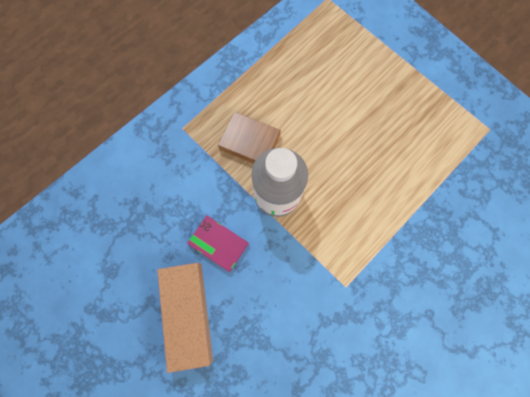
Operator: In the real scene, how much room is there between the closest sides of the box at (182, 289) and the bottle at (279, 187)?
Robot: 10 cm
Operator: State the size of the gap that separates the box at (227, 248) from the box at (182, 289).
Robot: 1 cm
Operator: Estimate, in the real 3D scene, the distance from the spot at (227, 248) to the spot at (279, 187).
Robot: 13 cm
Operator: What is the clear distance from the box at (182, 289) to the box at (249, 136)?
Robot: 15 cm
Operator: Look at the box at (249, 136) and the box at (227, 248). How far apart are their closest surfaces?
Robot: 9 cm
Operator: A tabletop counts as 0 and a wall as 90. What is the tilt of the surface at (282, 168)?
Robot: 0 deg
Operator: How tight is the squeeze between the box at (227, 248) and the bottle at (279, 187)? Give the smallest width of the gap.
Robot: 4 cm
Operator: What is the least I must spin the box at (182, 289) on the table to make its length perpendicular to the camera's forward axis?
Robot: 81 deg
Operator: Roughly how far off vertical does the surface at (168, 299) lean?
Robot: 90 deg
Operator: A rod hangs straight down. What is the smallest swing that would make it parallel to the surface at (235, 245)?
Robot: 90 deg
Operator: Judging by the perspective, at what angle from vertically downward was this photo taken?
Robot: 13 deg
